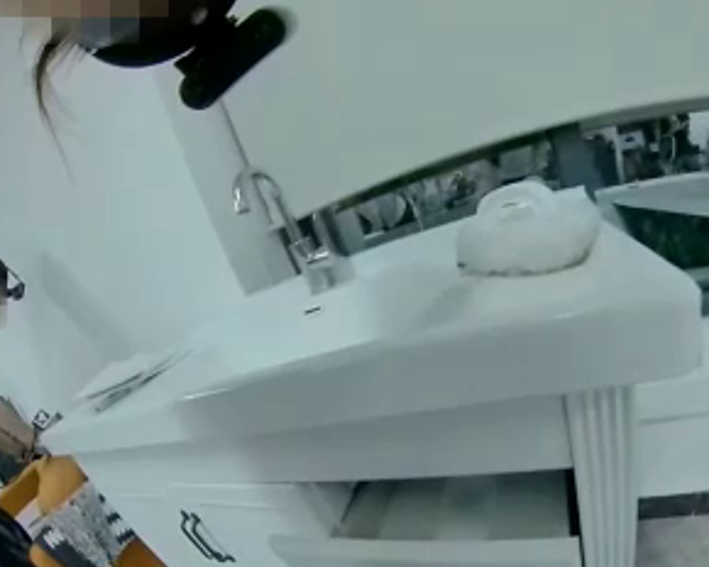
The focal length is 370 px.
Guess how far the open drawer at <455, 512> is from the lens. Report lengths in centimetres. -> Roughly 38.2cm
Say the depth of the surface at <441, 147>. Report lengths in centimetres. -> Roughly 80.7cm
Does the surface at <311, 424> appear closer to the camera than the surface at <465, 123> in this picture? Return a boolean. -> True
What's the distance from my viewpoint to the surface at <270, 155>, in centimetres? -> Roughly 99.0cm
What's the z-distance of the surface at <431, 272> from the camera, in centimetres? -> Roughly 57.3cm
